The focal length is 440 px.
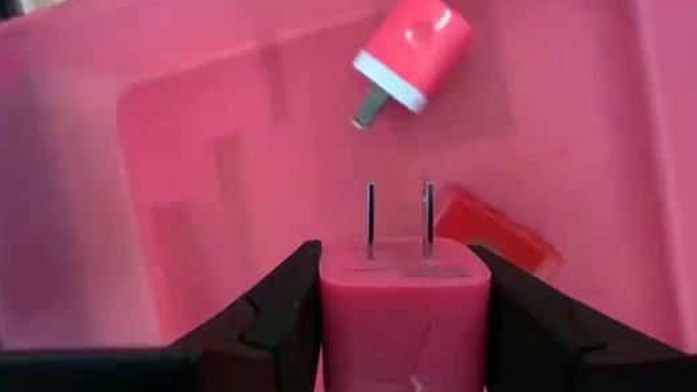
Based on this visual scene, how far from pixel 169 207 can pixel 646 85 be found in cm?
21.9

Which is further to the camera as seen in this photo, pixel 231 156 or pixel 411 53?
pixel 231 156

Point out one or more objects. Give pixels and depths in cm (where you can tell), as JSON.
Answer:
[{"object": "red plug block", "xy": [404, 327], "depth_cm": 8.2}, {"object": "prongs", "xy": [428, 219]}]

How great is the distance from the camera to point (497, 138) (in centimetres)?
17.5

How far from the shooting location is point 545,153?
0.560ft

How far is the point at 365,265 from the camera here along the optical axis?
0.092 meters

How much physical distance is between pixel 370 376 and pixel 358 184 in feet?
0.388

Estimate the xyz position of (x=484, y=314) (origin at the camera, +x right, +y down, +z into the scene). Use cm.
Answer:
(2.6, 2.2, 8.3)

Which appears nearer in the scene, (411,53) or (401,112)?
(411,53)

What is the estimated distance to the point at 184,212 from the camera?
0.224m

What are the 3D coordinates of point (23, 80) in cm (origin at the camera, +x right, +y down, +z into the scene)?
(-13.9, -4.9, 18.7)

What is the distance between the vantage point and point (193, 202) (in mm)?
222

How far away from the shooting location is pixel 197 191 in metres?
0.221

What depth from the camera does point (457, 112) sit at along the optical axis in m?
0.179

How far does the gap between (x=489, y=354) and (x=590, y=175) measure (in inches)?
4.39

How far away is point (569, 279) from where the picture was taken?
17.3cm

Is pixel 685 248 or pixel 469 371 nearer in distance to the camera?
pixel 469 371

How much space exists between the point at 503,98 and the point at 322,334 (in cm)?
12.6
